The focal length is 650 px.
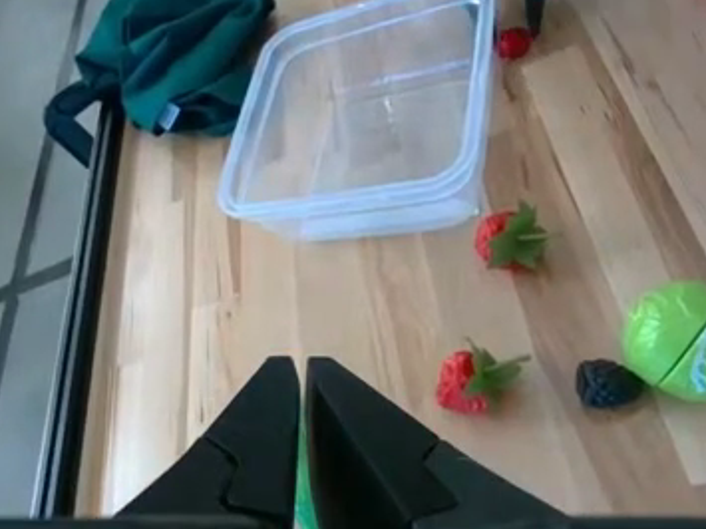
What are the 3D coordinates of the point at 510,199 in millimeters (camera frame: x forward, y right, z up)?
(405, 92, 38)

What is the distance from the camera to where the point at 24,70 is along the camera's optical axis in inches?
122.71

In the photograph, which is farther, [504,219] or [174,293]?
[174,293]

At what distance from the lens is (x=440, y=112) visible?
468 millimetres

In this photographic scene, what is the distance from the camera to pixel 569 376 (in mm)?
336

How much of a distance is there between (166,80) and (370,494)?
1.884 ft

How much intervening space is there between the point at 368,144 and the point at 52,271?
195.6 cm

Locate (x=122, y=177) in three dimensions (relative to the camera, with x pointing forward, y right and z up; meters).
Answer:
(0.607, -0.226, 0.085)

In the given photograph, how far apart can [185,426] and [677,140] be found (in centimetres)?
33.8

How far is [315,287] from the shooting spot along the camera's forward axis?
43.3 centimetres

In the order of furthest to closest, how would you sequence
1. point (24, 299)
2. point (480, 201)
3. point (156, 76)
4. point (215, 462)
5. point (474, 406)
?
point (24, 299)
point (156, 76)
point (480, 201)
point (474, 406)
point (215, 462)

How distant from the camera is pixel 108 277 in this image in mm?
537

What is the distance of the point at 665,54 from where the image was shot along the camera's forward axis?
41.3cm

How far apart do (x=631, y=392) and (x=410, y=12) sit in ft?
0.905

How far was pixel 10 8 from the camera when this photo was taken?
368.5cm

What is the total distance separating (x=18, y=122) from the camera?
284.3cm

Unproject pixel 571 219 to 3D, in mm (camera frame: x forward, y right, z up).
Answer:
(381, 119, 25)

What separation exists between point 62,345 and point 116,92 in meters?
0.297

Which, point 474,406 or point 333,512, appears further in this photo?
point 474,406

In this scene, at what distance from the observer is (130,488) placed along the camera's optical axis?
411 mm

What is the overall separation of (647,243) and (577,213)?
1.59 inches

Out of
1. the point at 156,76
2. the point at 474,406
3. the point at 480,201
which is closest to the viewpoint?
the point at 474,406

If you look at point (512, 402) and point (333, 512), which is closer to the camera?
point (333, 512)
